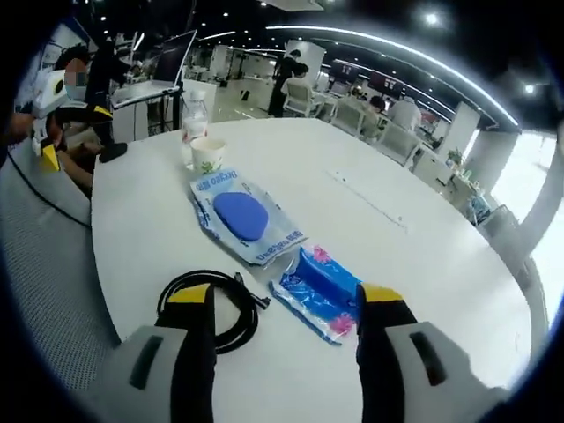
Input: Quick one: depth of the surface at (x=145, y=166)? Reply in plain English.
Output: Maybe 13.9 inches.
Input: I'd like to know which is nearer the camera: the surface at (x=144, y=107) or the surface at (x=302, y=340). Reply in plain English.
Output: The surface at (x=302, y=340), I think.
Input: How much farther into the scene does the surface at (x=400, y=123) lie than the surface at (x=138, y=226)? Reply in plain English.
Output: Around 65.7 inches, I think.
Input: Camera-to-surface at (x=408, y=132) range? Reply in plain English.
Output: Somewhere near 68.2 inches.
Input: How far off is the surface at (x=141, y=162) from whoever took this picture? Reply in plain English.
Output: About 14.3 inches from the camera.
Input: Quick check: how far is the surface at (x=408, y=132) from the surface at (x=141, y=162)? Reply in plain English.
Output: I'd say 95.1 inches.
